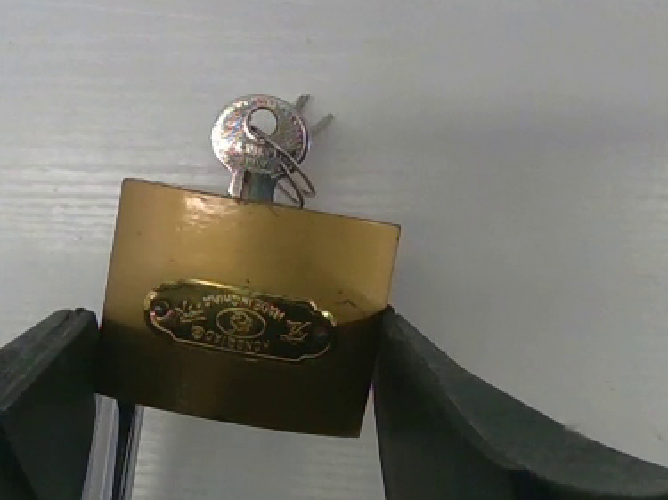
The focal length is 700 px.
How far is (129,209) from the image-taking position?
0.438 feet

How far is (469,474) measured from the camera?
0.084m

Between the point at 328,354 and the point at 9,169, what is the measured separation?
4.52 inches

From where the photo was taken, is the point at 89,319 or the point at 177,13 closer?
the point at 89,319

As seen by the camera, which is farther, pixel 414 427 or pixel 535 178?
pixel 535 178

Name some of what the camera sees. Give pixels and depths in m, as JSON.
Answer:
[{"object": "key", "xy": [260, 148], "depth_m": 0.139}, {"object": "brass padlock", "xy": [250, 344], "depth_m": 0.134}]

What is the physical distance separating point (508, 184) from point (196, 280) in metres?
0.104

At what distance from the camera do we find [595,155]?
20.2cm

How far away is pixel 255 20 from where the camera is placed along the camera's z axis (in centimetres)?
19.3

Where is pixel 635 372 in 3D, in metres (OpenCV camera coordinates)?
(0.085, 0.035, 0.207)

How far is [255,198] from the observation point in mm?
139

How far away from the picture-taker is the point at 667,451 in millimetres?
209

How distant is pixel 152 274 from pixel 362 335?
43 millimetres

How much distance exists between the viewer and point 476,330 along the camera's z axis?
20.3cm

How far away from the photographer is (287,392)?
0.449 feet

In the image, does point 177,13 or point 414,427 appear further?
point 177,13

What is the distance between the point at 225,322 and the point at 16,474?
4.8 cm

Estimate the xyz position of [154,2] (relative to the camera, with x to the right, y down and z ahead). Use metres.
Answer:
(-0.050, -0.069, 0.191)
